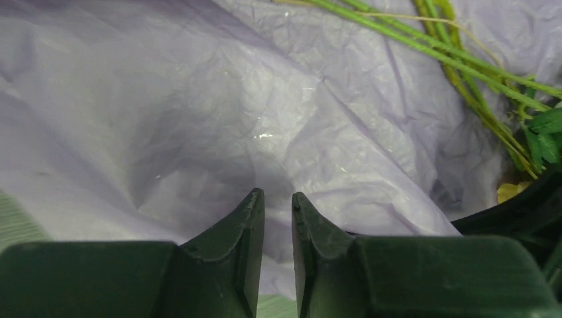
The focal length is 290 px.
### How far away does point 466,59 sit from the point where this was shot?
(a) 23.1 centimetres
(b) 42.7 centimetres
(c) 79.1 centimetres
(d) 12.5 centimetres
a

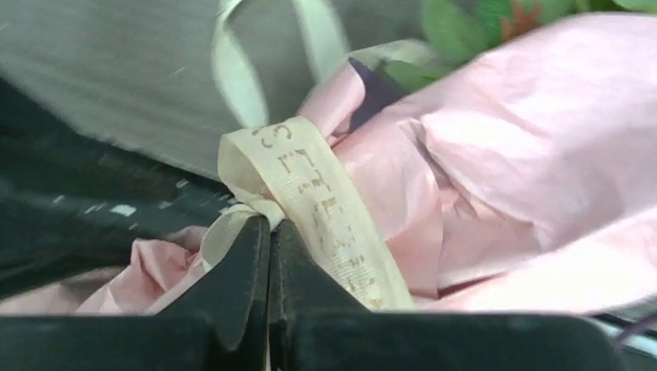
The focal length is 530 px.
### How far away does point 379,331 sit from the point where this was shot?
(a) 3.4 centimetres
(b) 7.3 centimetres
a

